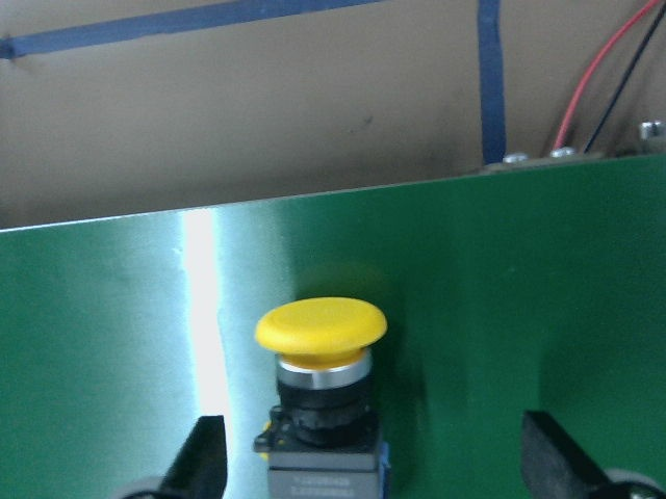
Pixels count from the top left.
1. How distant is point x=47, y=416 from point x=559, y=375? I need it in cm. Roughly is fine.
About 19 cm.
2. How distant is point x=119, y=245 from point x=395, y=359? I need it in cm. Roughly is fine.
About 11 cm.
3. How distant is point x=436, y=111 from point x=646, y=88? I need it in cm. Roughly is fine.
About 9 cm.
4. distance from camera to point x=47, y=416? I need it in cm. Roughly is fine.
About 19 cm.
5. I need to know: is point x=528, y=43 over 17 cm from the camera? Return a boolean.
True
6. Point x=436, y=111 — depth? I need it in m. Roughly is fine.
About 0.22 m.
